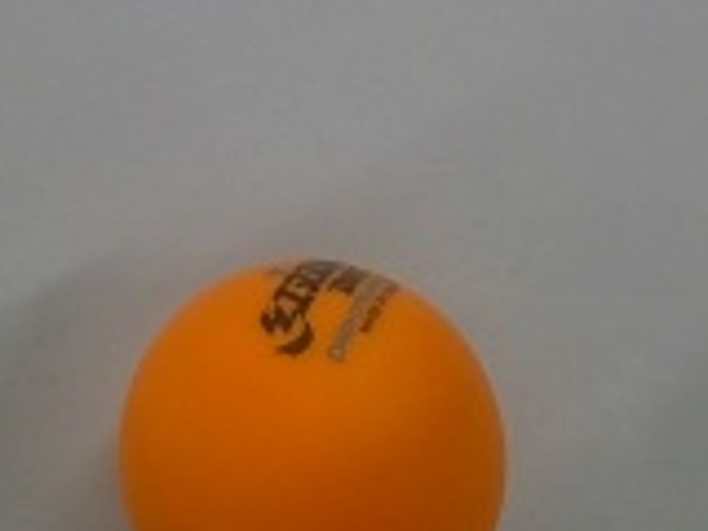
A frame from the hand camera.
- the ball at pixel <316, 457> depth (from camera) (inches): 3.5
- farther one between pixel <360, 515> and pixel <241, 161>: pixel <241, 161>
- line length the ball at pixel <316, 457> to pixel <382, 157> (inches): 2.6
